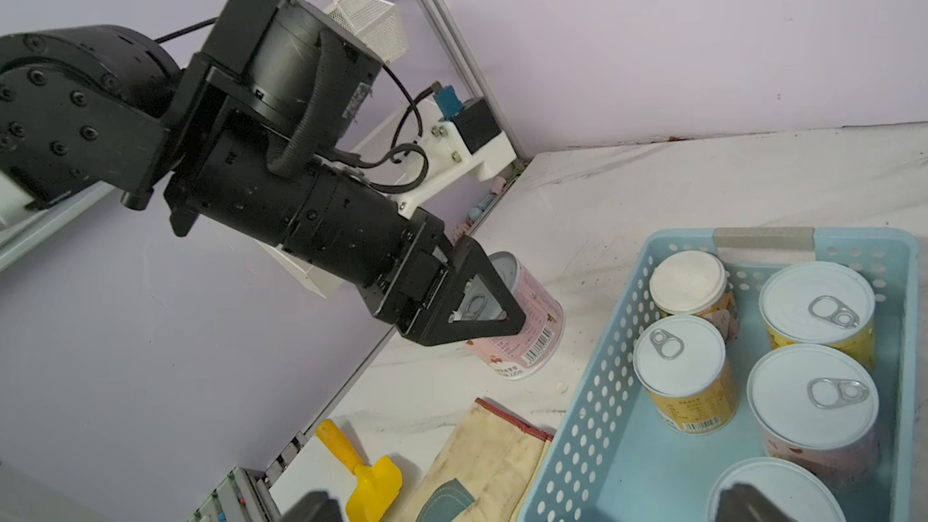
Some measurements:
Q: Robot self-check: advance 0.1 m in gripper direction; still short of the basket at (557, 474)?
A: yes
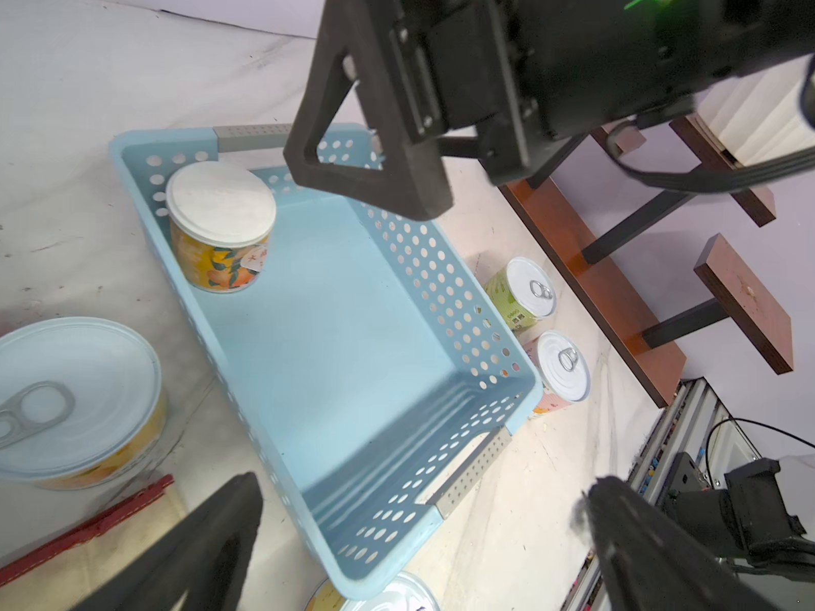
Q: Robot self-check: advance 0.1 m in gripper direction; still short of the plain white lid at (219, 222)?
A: yes
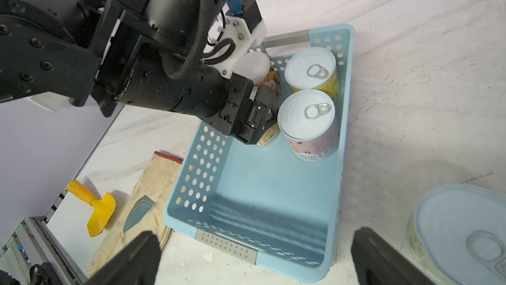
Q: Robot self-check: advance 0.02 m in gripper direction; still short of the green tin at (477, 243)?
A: yes
